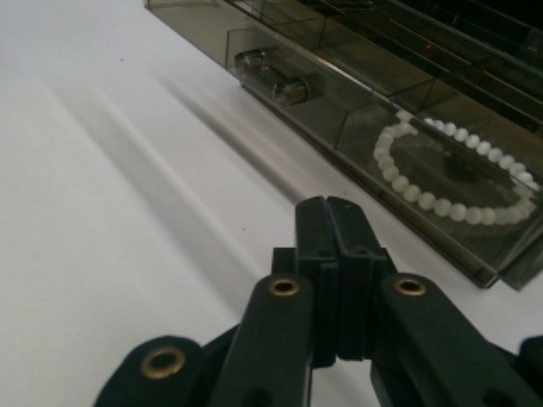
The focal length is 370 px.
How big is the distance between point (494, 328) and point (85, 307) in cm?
18.9

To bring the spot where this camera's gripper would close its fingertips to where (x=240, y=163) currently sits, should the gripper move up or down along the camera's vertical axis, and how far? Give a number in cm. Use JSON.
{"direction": "up", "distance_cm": 3.1}

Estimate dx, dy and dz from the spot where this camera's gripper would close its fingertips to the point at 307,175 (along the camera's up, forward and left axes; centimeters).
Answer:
(2.5, 12.5, -0.8)

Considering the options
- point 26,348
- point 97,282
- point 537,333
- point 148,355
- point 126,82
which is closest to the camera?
point 148,355

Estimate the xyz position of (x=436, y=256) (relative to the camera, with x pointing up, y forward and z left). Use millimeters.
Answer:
(-31, 208, -96)

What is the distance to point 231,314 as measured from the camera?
15.7 cm

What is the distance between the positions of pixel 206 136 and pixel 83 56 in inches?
4.93

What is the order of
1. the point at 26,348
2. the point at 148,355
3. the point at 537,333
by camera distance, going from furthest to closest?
1. the point at 537,333
2. the point at 26,348
3. the point at 148,355

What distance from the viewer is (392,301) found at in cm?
6.5

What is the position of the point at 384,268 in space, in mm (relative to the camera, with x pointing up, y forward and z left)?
(-13, 74, -23)

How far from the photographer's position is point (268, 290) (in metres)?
0.068

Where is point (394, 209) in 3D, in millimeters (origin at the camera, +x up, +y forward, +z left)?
(-4, 225, -77)

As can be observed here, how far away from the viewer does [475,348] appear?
53 mm

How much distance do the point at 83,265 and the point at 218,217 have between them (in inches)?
2.54

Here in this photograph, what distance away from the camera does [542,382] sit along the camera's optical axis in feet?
0.165

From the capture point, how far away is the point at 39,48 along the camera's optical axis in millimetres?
280

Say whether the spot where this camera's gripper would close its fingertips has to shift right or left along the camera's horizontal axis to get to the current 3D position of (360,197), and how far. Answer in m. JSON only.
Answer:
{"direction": "right", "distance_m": 0.041}

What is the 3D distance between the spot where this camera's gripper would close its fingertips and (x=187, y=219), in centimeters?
9.7

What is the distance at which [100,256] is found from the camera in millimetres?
164

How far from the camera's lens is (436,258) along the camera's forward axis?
8.15 inches

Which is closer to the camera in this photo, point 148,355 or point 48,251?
point 148,355

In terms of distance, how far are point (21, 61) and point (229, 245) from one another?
20.5 centimetres

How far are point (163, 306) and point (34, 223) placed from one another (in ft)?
0.234

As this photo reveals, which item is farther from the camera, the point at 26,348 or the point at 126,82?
the point at 126,82

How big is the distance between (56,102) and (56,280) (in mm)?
134

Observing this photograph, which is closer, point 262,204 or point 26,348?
point 26,348

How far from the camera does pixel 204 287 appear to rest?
6.43 inches
